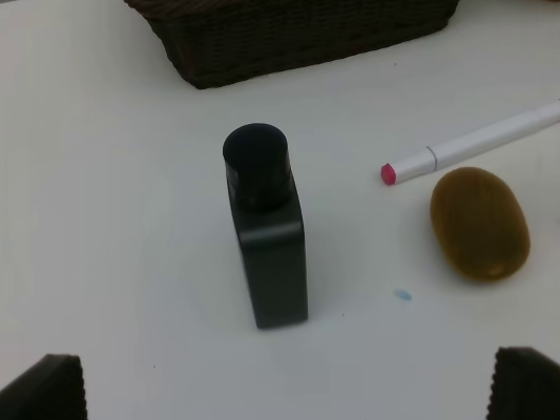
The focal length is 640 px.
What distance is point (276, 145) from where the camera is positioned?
1.020ft

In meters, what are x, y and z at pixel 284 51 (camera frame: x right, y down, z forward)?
(0.003, -0.128, 0.520)

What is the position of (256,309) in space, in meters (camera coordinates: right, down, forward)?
(-0.014, 0.059, 0.376)

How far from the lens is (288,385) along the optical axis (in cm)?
38.3

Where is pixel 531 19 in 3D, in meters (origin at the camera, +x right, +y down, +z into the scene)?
(0.219, -0.167, 0.569)

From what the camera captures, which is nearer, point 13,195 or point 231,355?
point 231,355

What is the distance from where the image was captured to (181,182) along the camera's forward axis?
1.579ft

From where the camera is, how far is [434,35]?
1.845 ft

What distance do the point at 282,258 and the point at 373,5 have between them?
259mm

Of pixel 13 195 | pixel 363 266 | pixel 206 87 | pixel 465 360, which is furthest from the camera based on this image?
pixel 206 87

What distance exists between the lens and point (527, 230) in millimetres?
405

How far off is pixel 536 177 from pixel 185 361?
279 mm

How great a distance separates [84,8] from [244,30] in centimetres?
21.1

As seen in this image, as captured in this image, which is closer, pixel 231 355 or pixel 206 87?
pixel 231 355

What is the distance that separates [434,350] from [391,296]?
0.043 metres

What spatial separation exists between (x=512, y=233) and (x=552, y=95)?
176 mm

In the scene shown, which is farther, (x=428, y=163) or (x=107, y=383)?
(x=428, y=163)

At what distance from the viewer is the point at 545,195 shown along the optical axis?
455mm

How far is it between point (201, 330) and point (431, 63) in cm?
30.0

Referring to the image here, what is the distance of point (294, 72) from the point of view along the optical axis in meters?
0.545

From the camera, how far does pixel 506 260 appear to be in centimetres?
38.7

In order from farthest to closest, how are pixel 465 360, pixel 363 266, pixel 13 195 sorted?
1. pixel 13 195
2. pixel 363 266
3. pixel 465 360

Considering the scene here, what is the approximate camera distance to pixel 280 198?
1.055ft
